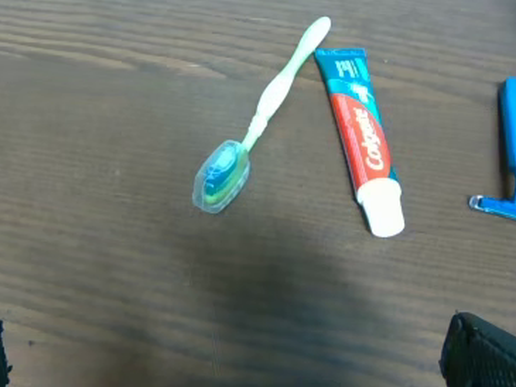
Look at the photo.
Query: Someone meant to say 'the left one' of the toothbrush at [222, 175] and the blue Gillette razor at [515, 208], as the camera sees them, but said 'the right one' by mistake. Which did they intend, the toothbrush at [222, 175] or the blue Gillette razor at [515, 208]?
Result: The toothbrush.
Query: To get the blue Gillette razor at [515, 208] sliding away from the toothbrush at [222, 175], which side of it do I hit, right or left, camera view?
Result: Left.
